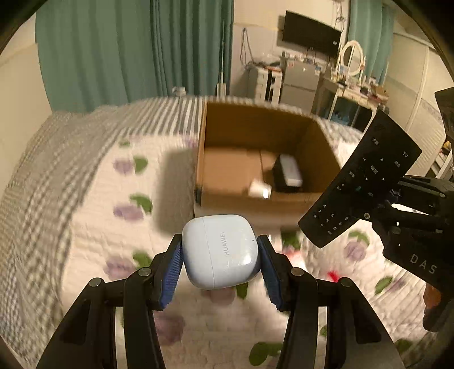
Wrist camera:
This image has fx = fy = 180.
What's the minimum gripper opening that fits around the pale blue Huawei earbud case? about 1.8 inches
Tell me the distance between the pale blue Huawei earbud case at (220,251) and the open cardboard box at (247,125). about 10.9 inches
